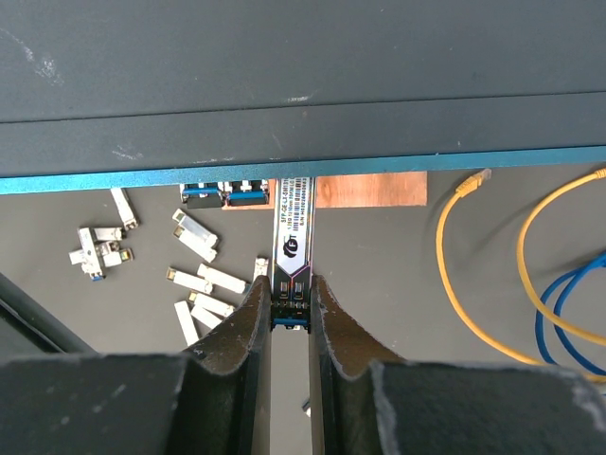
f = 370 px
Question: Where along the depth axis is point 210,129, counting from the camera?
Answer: 4.3 inches

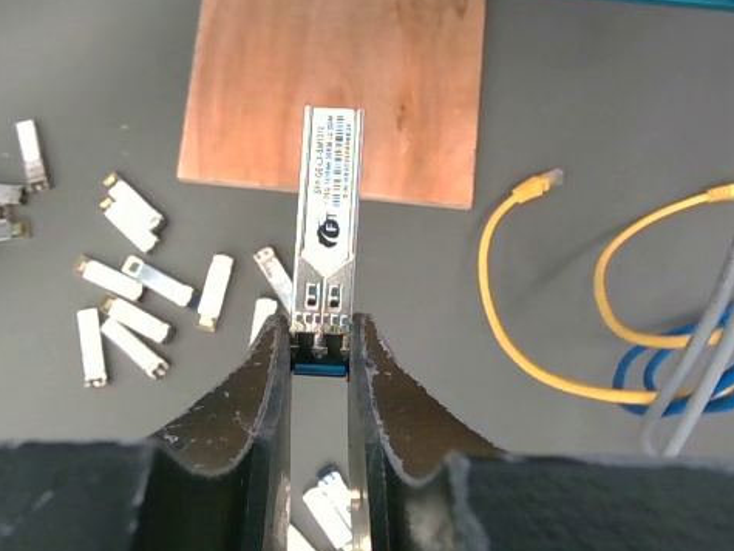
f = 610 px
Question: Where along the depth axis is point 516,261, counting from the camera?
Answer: 18.3 inches

